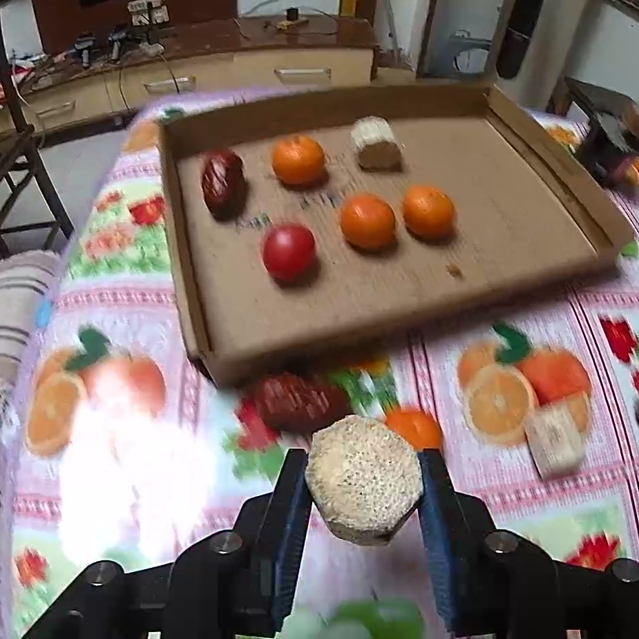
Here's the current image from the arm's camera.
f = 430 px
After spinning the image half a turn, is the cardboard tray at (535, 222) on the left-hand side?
yes
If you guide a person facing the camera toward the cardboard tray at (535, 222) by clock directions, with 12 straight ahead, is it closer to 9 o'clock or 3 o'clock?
9 o'clock
